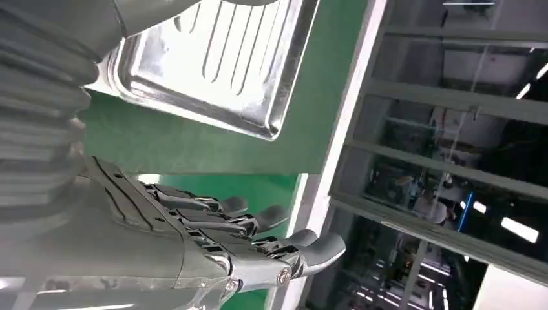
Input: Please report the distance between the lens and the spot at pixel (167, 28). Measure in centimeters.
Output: The spot at pixel (167, 28) sits about 23.6 centimeters away.
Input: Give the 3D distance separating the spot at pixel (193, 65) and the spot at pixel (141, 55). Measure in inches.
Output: It's about 2.2 inches.
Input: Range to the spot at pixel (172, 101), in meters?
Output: The spot at pixel (172, 101) sits about 0.244 meters away.
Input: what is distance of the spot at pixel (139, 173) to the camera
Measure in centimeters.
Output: Approximately 33.6 centimeters.
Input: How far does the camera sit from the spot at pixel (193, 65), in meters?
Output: 0.266 meters or so.
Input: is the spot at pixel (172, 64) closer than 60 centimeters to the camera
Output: yep
